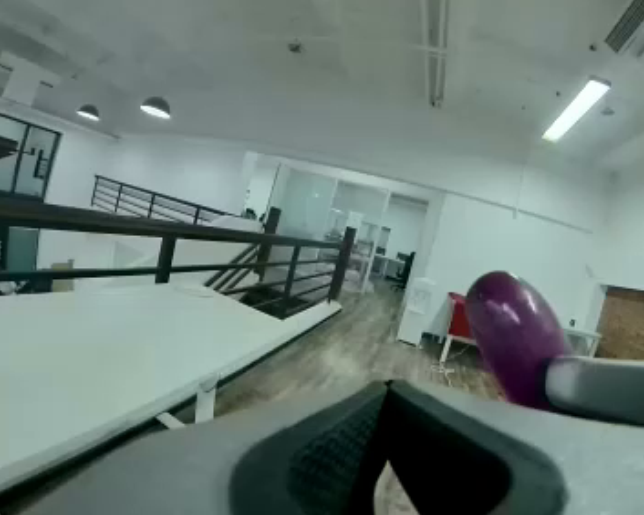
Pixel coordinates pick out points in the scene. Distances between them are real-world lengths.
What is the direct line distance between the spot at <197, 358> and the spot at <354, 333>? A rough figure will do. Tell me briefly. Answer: Roughly 2.8 meters in a straight line.
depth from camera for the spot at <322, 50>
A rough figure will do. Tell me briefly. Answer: The spot at <322, 50> sits about 3.3 meters away.
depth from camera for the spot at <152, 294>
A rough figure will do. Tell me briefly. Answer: It's 1.1 meters away.
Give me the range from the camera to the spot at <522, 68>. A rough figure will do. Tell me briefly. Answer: Approximately 2.1 meters.
